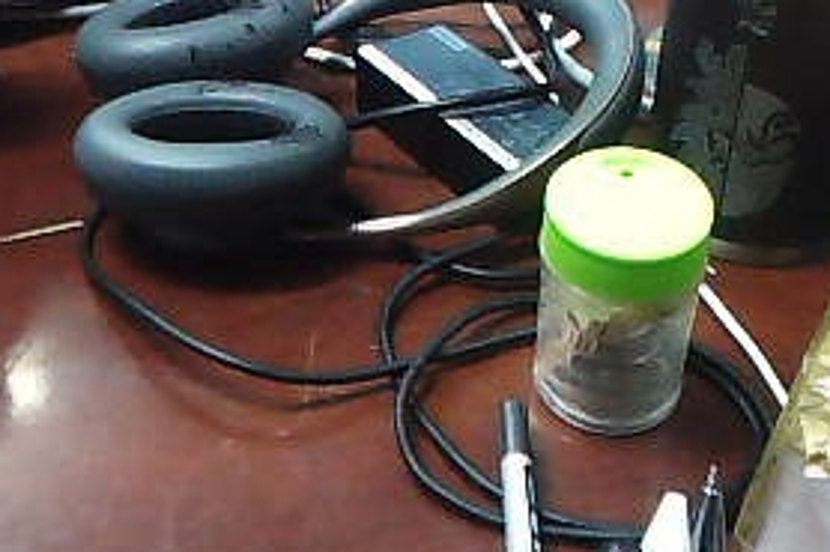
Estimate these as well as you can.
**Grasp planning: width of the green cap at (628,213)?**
It's about 48 millimetres across.

